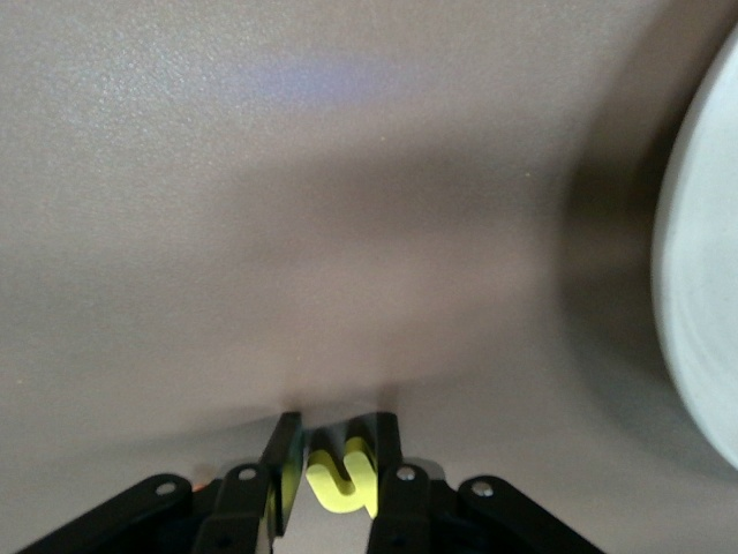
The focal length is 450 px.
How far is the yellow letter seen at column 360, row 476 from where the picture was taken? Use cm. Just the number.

15.0

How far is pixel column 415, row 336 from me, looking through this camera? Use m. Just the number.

0.148

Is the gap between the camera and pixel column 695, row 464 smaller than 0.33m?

yes

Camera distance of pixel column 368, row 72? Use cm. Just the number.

12.3

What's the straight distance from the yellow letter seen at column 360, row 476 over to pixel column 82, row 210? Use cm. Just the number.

12.2

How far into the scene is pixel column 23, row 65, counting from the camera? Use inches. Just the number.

4.8

